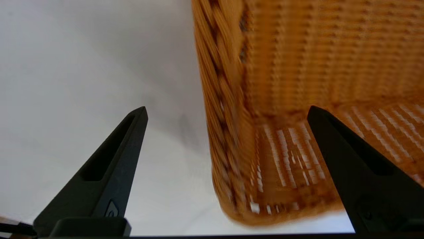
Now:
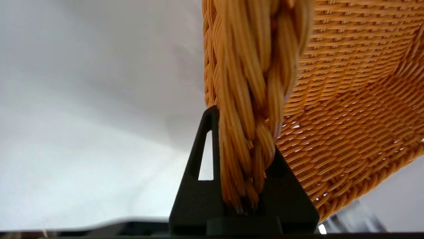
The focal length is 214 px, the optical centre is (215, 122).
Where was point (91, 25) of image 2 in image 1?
[174, 51]
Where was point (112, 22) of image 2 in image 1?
[189, 49]
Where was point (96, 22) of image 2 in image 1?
[178, 49]
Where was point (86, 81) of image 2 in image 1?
[160, 96]
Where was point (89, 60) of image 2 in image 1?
[166, 79]
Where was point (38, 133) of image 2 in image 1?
hidden
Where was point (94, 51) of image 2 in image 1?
[171, 72]
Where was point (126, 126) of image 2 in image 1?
[184, 143]
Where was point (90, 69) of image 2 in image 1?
[166, 86]
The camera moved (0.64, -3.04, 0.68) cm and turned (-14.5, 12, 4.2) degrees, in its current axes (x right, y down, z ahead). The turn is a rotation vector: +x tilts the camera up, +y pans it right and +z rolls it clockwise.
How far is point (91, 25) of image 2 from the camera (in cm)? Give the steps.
In image 1: (174, 51)
Lens distortion: small
Without the rotation = (174, 51) rotated by (14.5, -12, -4.2) degrees = (107, -19)
Shift in y = -19 - 25 = -44 px
Pixels from centre = -19 - 122 = -141 px
Depth = (focal length * move down - pixels from centre * move ahead) / shift = (214 * (-3.04) - (-141) * 0.68) / (-44) = (-650.56 - (-95.88)) / (-44) = -554.68 / (-44) = 12.6 cm
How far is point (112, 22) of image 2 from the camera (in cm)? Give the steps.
In image 1: (189, 49)
Lens distortion: small
Without the rotation = (189, 49) rotated by (14.5, -12, -4.2) degrees = (126, -21)
Shift in y = -21 - 22 = -43 px
Pixels from centre = -21 - 122 = -143 px
Depth = (focal length * move down - pixels from centre * move ahead) / shift = (214 * (-3.04) - (-143) * 0.68) / (-43) = (-650.56 - (-97.24)) / (-43) = -553.32 / (-43) = 12.9 cm
